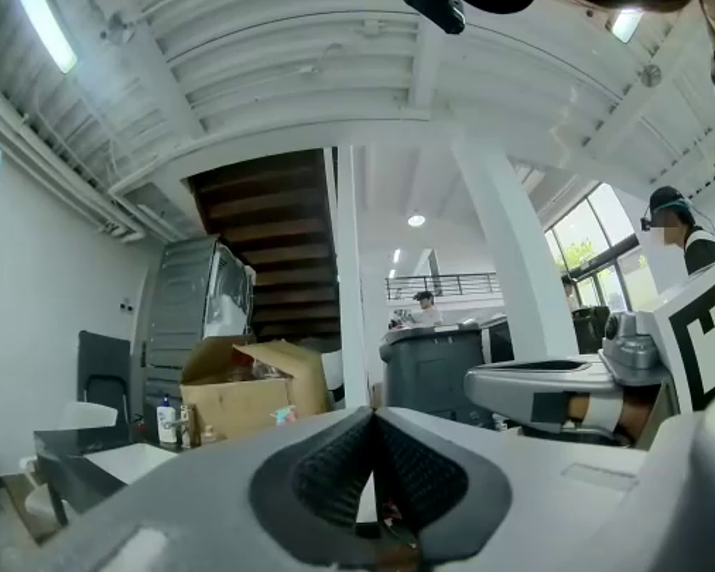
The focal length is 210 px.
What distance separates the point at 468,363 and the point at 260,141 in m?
1.942

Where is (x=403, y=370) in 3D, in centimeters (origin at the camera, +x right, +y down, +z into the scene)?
(23.2, 42.9, 100.9)

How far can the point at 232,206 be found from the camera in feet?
6.026

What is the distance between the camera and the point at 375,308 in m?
2.116

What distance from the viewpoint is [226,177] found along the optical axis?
1681 mm

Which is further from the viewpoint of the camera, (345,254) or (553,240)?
(553,240)

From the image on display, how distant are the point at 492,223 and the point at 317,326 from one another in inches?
89.57

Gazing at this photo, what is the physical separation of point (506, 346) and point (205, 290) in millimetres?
1822

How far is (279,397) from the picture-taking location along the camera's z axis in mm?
647

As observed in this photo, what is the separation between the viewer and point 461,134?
1233mm

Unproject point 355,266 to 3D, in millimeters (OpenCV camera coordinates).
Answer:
(-11, -101, 1082)

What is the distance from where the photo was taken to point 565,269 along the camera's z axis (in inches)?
194.48

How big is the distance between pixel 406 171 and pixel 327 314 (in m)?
4.041

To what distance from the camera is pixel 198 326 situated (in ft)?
3.445

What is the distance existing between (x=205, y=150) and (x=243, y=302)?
3.923 feet

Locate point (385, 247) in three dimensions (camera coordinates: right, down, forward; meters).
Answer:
(0.800, -1.127, 6.195)

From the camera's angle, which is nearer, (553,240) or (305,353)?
(305,353)

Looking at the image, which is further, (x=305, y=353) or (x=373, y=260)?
(x=373, y=260)

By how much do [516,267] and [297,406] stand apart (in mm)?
1117

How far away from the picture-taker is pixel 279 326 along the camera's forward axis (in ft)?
8.901

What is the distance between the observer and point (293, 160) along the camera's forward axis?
1.680 meters

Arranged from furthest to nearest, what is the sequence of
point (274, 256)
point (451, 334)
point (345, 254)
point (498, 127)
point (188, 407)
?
point (274, 256), point (498, 127), point (345, 254), point (451, 334), point (188, 407)

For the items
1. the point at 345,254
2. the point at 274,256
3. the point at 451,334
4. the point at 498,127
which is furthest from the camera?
the point at 274,256
